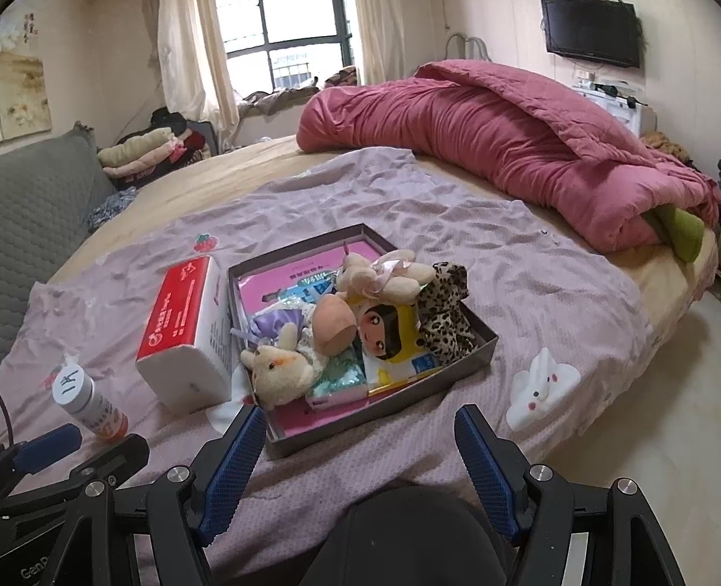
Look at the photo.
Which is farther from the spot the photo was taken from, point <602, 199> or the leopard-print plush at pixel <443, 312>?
point <602, 199>
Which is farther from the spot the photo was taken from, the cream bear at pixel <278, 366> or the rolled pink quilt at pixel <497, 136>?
the rolled pink quilt
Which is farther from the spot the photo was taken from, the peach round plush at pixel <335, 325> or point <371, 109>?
point <371, 109>
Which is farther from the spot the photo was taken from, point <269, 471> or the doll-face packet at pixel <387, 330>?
the doll-face packet at pixel <387, 330>
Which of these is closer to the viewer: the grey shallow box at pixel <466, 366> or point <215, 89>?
the grey shallow box at pixel <466, 366>
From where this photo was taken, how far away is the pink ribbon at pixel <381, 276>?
~0.261 m
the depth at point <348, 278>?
~0.295 m
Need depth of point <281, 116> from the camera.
~2.628 m
